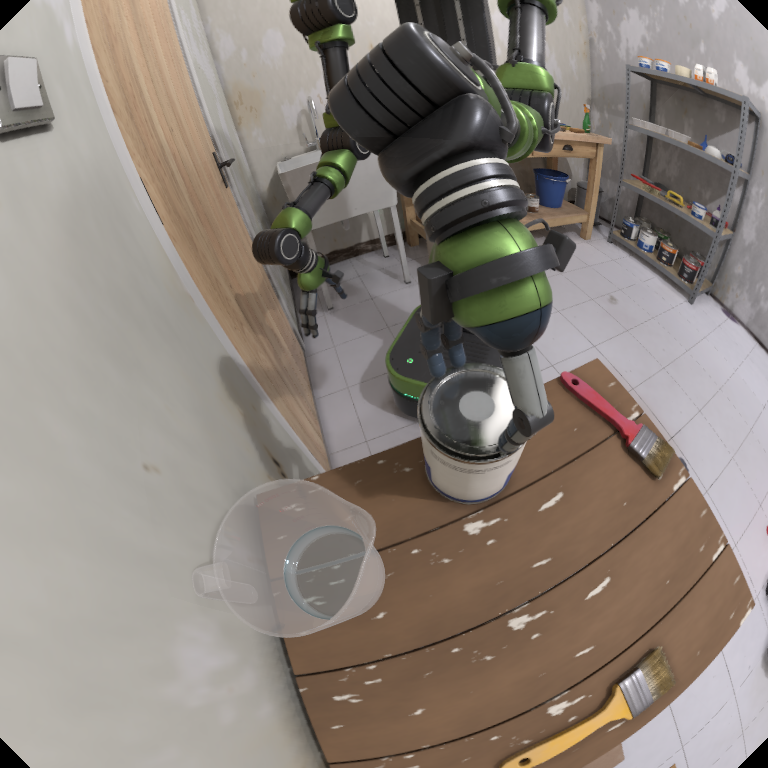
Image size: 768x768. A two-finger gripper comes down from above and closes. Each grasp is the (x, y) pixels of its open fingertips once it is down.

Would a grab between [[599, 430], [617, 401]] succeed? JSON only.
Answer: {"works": true}

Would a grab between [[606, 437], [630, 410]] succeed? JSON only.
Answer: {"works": true}

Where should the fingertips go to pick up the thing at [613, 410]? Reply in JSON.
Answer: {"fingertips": [[615, 441], [627, 415]]}

